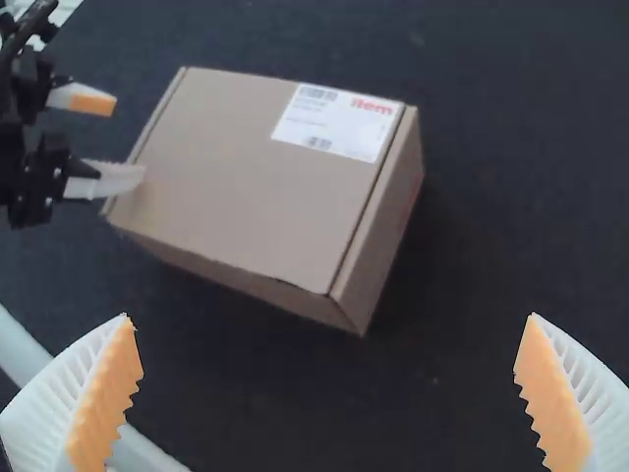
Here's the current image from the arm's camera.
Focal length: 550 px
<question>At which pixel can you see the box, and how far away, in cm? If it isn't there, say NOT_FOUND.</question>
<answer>column 257, row 186, 31.5 centimeters</answer>
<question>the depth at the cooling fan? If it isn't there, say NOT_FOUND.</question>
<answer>NOT_FOUND</answer>
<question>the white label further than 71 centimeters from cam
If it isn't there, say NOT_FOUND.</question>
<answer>No</answer>
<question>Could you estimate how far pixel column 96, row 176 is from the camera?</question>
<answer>30.8 centimeters</answer>
